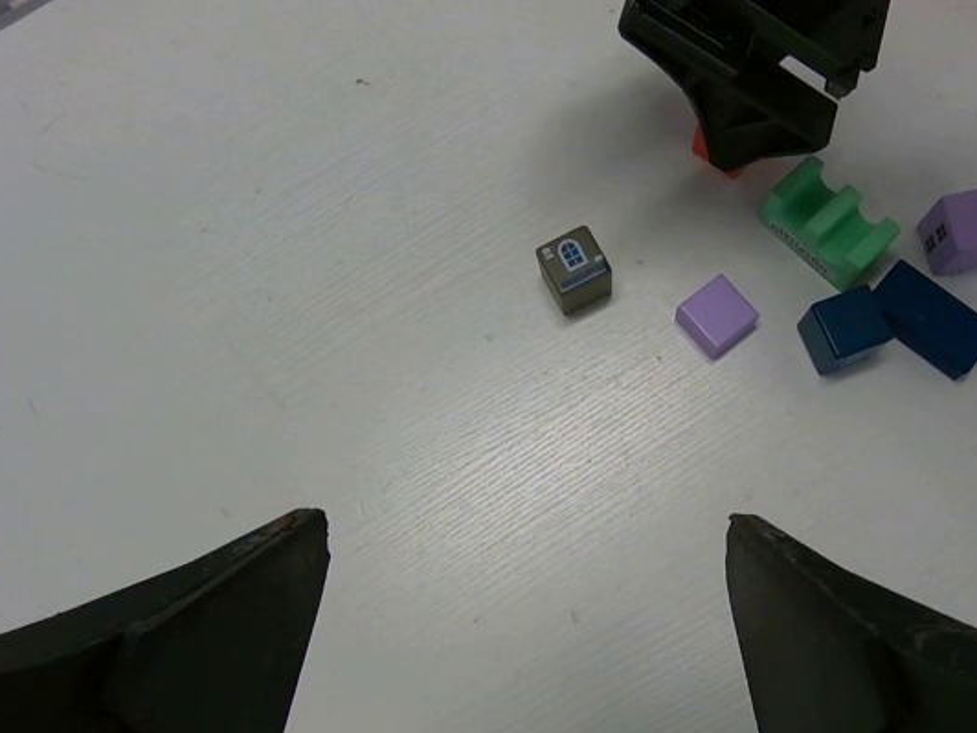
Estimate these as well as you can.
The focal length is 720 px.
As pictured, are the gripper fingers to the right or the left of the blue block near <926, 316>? left
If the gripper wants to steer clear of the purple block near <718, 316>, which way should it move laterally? left
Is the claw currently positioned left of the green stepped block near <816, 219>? yes
